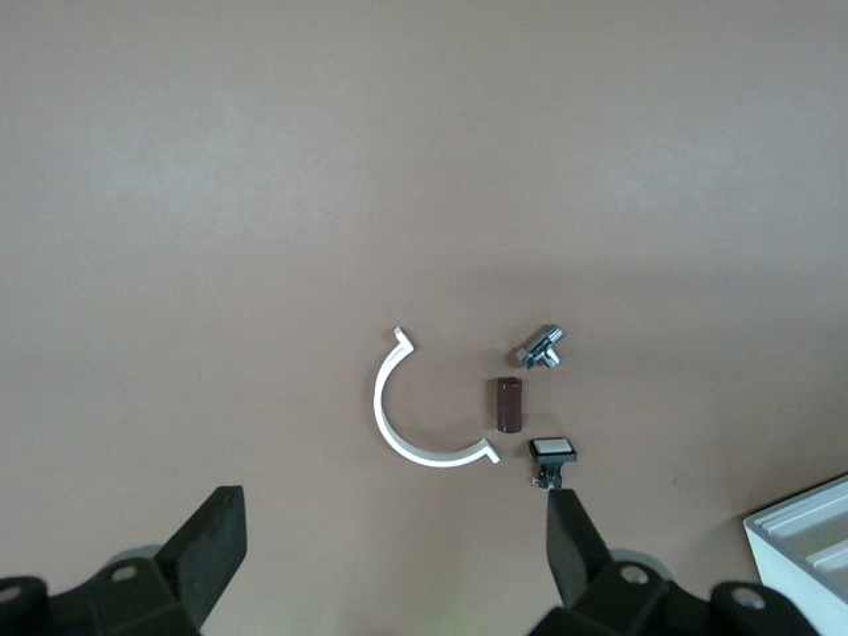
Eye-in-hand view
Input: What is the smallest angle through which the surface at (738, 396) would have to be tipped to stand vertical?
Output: about 90 deg
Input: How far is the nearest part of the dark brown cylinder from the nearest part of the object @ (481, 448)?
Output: about 2 centimetres
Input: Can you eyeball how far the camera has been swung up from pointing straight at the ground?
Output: about 11 deg
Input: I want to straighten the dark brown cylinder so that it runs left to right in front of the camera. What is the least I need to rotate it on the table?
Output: about 90 deg
